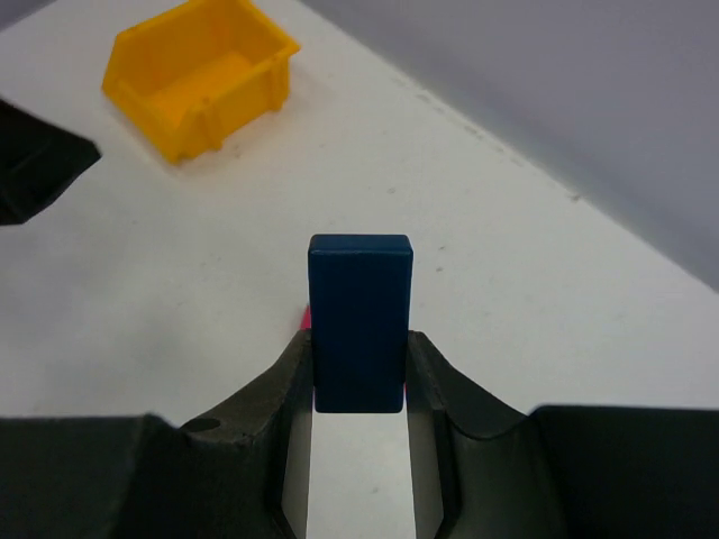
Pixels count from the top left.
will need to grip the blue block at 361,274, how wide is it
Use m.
Approx. 0.028 meters.

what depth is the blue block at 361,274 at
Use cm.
Approx. 12.4 centimeters.

